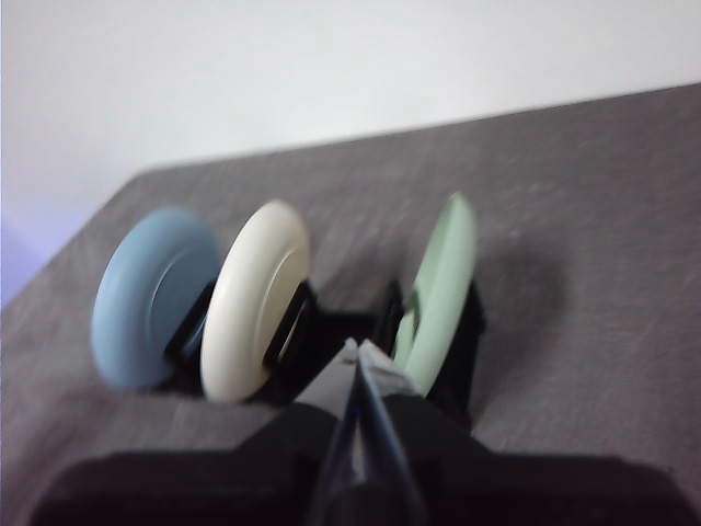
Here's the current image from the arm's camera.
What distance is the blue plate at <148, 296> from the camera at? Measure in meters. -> Looks like 0.450m.
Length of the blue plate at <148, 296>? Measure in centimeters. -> 18.4cm end to end.
